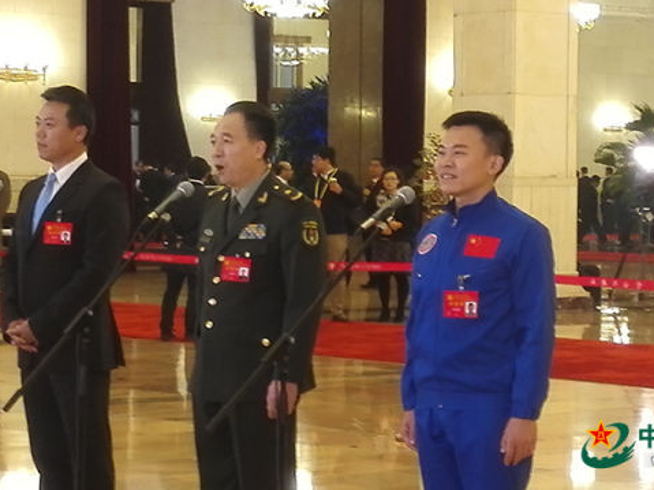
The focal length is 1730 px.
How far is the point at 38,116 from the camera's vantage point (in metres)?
6.15

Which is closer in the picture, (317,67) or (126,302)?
(126,302)

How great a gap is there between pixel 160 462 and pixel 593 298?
10631 mm

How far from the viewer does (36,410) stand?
6.15 metres

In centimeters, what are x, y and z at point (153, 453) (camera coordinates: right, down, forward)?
(-87, 105, 872)

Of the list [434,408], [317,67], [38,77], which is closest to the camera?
[434,408]

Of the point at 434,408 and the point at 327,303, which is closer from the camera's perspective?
the point at 434,408

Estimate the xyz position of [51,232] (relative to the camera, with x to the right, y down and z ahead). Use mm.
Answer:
(-975, -43, 6129)

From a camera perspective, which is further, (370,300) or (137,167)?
(137,167)

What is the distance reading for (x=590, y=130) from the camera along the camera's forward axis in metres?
37.1

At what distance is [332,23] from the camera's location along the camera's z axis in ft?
81.6

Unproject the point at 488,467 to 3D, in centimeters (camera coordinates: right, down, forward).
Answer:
(43, 60, 464)

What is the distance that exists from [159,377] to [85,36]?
1243cm

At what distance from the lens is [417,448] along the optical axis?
4816 mm

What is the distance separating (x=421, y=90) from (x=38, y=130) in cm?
1896

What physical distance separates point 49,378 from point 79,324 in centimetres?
45

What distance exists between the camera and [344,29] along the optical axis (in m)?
24.7

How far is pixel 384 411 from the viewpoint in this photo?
10.4 metres

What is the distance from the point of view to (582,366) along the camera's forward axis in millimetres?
12853

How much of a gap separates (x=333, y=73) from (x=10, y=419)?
1539 centimetres

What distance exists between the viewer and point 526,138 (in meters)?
17.0

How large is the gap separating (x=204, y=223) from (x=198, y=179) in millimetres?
9351

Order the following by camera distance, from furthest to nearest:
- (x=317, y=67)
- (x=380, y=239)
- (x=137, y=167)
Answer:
(x=317, y=67) > (x=137, y=167) > (x=380, y=239)
